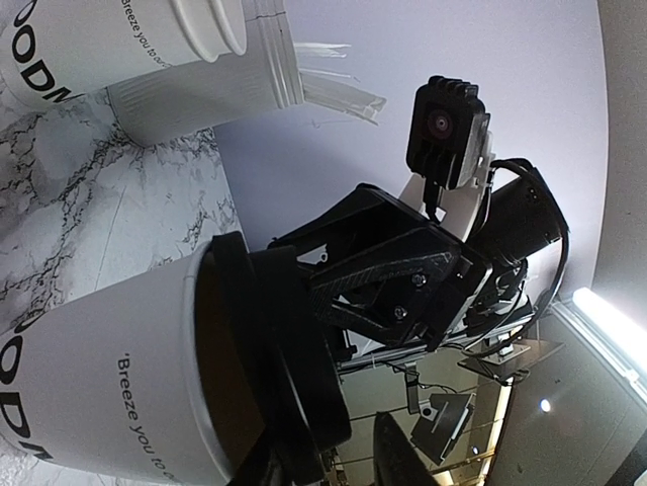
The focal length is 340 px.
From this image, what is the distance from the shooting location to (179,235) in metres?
0.327

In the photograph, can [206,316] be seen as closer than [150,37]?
Yes

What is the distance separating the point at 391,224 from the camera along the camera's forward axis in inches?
7.47

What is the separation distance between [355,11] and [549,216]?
54.3 cm

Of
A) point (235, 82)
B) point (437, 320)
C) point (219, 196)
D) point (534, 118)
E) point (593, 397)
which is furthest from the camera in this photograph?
point (593, 397)

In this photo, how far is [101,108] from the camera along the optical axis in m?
0.207

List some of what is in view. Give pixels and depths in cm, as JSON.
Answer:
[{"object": "cup", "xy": [100, 386], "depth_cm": 7.1}, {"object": "lid", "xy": [278, 344], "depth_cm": 7.7}]

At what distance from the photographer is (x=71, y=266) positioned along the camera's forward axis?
158 millimetres

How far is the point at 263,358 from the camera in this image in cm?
7.5

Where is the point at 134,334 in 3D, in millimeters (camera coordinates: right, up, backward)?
(-50, -22, -76)

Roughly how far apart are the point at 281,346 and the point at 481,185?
0.515 ft

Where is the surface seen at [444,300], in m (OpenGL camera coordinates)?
(0.065, -0.028, -0.185)

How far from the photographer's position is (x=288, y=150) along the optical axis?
0.625 meters

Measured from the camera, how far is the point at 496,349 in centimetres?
85.2

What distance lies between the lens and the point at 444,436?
2.345 ft

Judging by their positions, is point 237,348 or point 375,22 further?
point 375,22

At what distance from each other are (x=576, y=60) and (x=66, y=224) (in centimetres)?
95.5

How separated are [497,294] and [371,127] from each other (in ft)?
1.440
